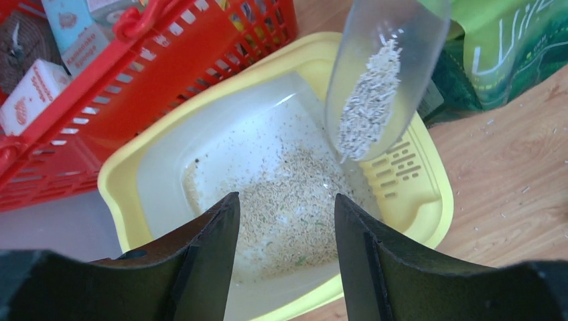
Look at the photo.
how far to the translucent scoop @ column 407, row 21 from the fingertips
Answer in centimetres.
about 12.0 cm
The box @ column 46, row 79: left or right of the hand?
left
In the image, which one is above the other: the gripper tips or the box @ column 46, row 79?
the box @ column 46, row 79
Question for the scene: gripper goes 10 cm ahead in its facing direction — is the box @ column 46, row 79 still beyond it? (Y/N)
Y
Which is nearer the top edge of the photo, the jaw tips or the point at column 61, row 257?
the jaw tips
